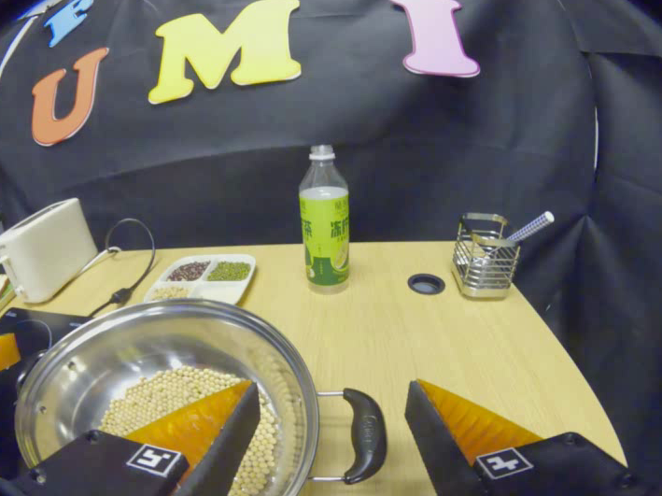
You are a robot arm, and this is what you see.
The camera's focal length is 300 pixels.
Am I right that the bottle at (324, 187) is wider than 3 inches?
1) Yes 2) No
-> 2
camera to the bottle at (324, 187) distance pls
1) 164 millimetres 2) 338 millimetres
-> 2
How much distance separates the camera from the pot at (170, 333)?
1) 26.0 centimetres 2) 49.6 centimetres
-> 1
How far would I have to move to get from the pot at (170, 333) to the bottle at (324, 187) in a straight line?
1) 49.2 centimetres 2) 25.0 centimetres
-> 2
